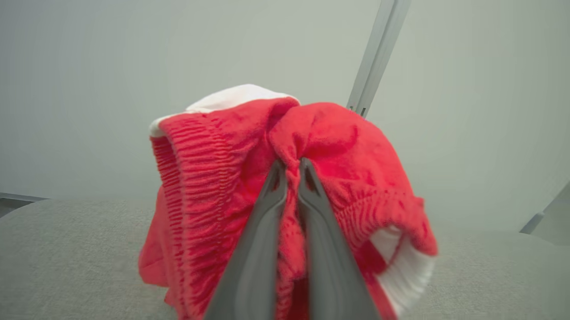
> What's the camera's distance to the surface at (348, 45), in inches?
approx. 20.5 in
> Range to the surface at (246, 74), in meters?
approx. 0.530 m
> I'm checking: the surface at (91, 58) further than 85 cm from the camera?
no
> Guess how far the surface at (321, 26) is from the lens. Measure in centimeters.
approx. 49.7 cm
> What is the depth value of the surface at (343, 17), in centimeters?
approx. 49.3 cm
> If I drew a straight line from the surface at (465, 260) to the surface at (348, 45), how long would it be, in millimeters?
approx. 504 mm
